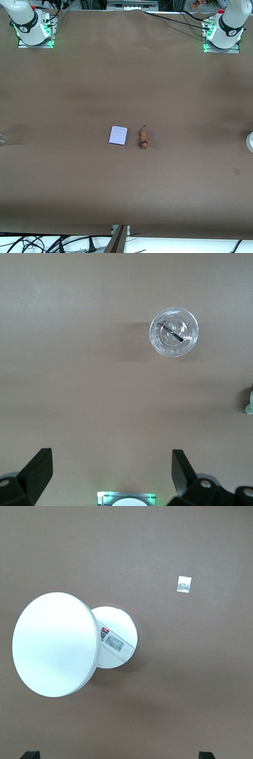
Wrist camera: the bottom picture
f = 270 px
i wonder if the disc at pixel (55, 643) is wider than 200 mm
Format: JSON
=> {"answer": false}
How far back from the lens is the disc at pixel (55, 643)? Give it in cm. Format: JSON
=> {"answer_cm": 28.9}
